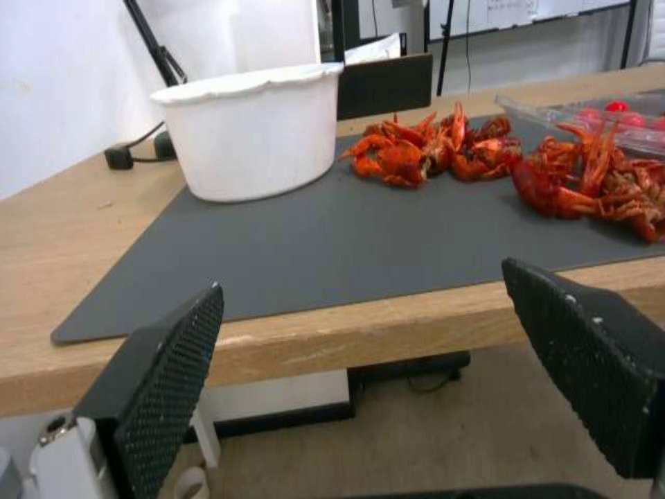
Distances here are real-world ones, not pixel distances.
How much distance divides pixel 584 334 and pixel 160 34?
851mm

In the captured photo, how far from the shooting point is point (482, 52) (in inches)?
101.90

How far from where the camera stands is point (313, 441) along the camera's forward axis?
1097mm

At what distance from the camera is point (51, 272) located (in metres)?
0.30

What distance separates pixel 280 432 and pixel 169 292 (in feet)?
3.29

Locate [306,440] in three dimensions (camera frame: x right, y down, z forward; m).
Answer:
(-0.084, 0.461, 1.104)

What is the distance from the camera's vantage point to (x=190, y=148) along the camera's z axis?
0.34 m

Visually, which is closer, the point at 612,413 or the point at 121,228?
the point at 612,413

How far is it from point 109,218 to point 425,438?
99.0 cm

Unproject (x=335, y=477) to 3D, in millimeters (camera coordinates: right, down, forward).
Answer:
(10, 504, 1006)

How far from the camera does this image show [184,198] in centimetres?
40.3

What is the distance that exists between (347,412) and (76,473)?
1146mm

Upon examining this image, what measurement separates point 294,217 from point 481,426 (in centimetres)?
101.8

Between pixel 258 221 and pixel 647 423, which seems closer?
pixel 647 423

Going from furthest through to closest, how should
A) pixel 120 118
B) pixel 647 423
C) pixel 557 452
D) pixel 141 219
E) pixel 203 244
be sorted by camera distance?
pixel 557 452, pixel 120 118, pixel 141 219, pixel 203 244, pixel 647 423

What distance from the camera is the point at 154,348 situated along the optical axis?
0.08 metres

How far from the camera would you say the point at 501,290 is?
191mm

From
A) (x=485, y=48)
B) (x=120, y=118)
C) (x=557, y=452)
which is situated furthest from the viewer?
(x=485, y=48)

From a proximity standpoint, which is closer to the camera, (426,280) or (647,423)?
(647,423)

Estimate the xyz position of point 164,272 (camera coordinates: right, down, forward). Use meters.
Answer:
(-0.130, 0.012, 0.261)

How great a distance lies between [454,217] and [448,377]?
1.08 metres

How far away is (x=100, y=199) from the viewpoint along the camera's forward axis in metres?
0.46

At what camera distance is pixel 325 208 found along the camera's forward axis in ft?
1.05
